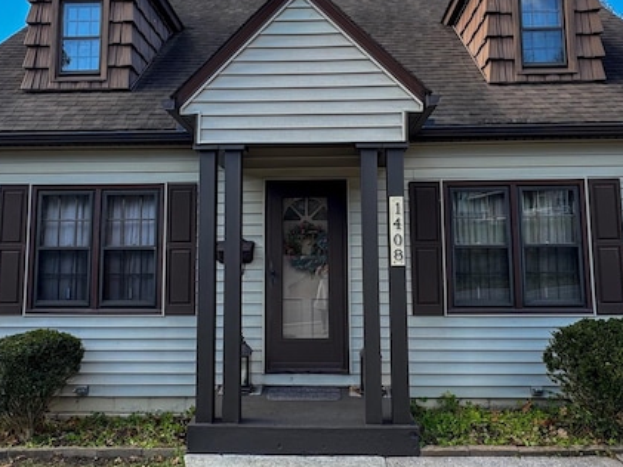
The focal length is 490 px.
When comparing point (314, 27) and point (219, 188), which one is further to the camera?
point (219, 188)

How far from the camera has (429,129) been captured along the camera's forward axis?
17.3ft

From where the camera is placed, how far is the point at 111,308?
17.9 ft

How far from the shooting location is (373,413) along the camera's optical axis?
435cm

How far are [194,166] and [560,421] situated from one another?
4.59 metres

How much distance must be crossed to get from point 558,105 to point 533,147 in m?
0.59

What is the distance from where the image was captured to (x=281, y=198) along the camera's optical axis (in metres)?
5.82

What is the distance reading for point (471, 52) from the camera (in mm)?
6531

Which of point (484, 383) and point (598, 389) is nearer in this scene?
point (598, 389)

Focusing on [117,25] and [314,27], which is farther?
[117,25]

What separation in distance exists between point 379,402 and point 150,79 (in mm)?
4820

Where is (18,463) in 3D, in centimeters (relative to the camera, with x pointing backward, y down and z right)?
(-431, 198, -253)

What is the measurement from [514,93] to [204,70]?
143 inches

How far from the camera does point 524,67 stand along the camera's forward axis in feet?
19.5

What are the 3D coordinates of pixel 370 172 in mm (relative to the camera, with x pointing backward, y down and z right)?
(-4524, -575, 548)

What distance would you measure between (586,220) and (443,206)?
156 cm

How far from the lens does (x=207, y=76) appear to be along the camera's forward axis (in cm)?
448

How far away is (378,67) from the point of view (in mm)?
4475

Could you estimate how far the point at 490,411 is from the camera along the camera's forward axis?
5.23 metres

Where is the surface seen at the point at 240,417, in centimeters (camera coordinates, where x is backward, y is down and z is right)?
(-447, 164, -64)

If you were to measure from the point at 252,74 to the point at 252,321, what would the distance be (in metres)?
2.72
